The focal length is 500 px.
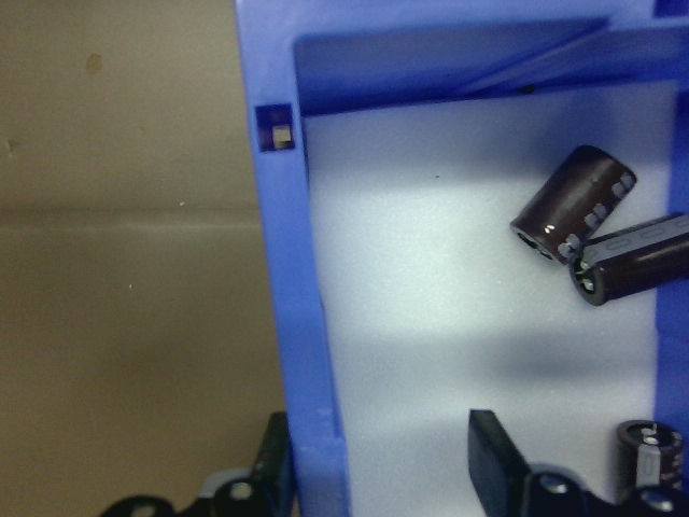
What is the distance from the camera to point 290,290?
12.2 centimetres

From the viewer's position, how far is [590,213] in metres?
0.221

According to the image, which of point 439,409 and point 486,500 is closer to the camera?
point 486,500

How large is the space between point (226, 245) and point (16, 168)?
0.360ft

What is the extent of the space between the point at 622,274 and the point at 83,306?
26.1 centimetres

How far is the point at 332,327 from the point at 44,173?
162 millimetres

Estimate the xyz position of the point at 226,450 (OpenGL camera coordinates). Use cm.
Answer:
(-6.6, -10.4, -26.9)

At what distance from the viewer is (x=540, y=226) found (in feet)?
0.736

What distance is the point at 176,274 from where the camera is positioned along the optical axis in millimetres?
252

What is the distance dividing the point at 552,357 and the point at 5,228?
0.286 m

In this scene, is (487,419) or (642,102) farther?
(642,102)

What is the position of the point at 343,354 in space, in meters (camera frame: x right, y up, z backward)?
(-0.003, -0.050, -0.254)

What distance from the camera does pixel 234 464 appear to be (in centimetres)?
27.0

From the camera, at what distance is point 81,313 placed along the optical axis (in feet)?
0.835

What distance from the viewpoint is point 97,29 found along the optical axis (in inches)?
9.29

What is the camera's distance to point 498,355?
0.258 metres

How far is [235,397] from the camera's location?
26.4 cm

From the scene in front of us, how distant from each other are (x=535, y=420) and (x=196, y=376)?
18.3 cm

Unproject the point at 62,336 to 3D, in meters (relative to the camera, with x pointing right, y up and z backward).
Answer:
(-0.148, -0.041, -0.256)

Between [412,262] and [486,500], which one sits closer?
[486,500]

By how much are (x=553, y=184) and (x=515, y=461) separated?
0.146 meters
